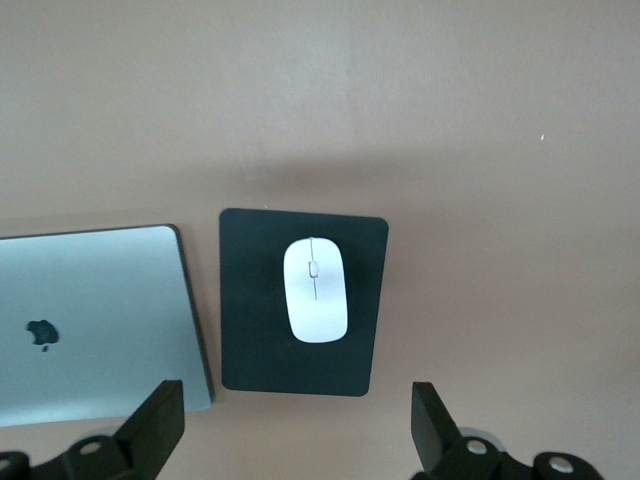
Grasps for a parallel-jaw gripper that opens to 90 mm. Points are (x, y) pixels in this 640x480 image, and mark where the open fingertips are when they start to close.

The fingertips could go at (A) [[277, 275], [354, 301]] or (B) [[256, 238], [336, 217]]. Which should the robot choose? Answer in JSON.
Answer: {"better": "A", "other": "misses"}

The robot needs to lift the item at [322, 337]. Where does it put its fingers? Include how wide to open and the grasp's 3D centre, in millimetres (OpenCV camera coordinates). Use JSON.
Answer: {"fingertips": [[277, 293], [355, 285]], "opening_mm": 78, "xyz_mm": [-7, 45, 388]}

